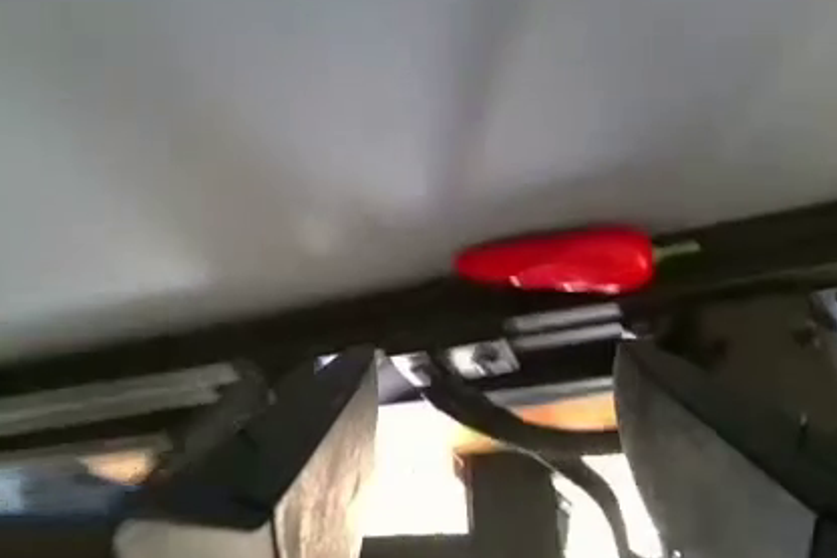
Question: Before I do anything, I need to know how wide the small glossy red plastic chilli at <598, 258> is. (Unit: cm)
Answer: 1.6 centimeters

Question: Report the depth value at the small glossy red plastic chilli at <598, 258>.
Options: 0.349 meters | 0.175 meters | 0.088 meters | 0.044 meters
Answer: 0.175 meters

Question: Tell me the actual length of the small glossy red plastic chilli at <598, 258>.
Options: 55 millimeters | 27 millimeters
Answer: 55 millimeters

